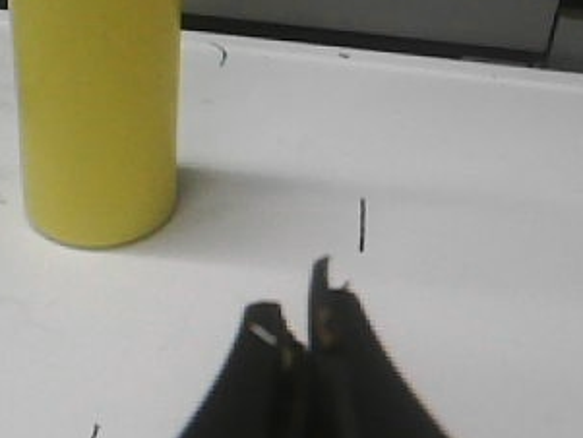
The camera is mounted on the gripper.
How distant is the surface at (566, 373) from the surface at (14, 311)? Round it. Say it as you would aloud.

twenty centimetres

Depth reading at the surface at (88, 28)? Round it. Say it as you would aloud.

thirty-four centimetres

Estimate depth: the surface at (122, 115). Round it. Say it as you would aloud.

thirty-six centimetres

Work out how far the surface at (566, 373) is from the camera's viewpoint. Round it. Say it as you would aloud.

thirty-six centimetres

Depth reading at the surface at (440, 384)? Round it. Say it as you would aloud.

thirty-five centimetres

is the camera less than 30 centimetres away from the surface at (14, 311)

no

